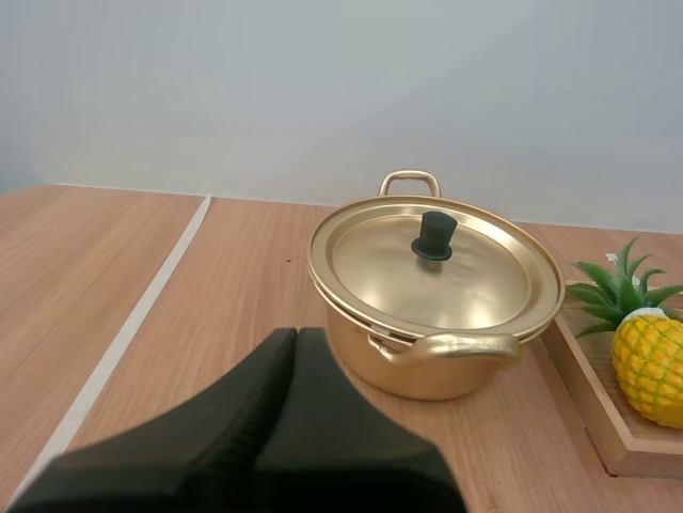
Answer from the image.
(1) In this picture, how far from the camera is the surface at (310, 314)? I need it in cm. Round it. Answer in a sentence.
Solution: From where the picture was taken, the surface at (310, 314) is about 34 cm away.
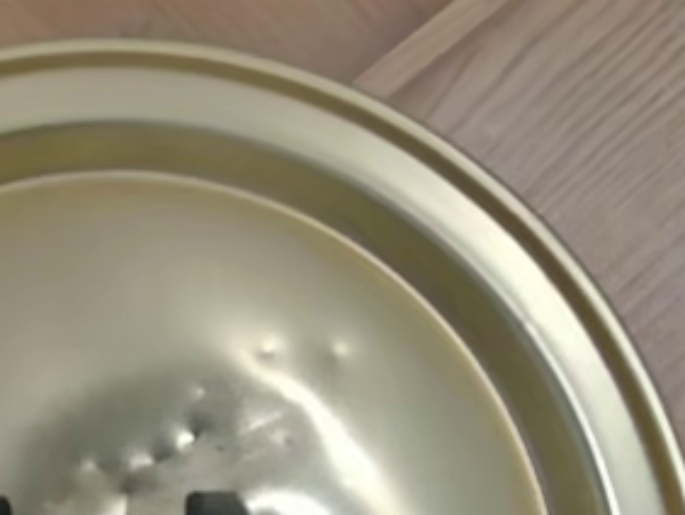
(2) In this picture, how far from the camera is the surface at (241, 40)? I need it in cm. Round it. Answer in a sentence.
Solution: From where the picture was taken, the surface at (241, 40) is about 24 cm away.
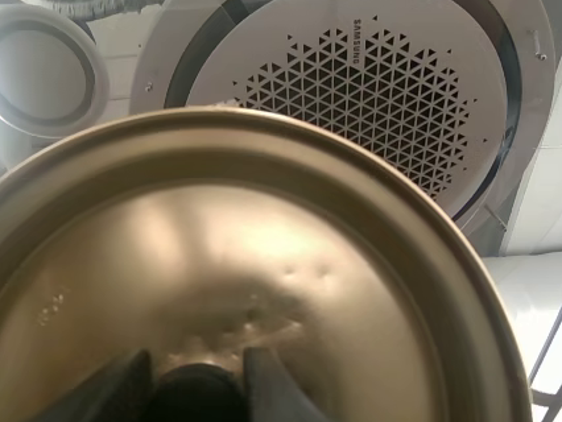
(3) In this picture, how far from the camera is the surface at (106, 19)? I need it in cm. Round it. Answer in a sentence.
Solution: From where the picture was taken, the surface at (106, 19) is about 117 cm away.
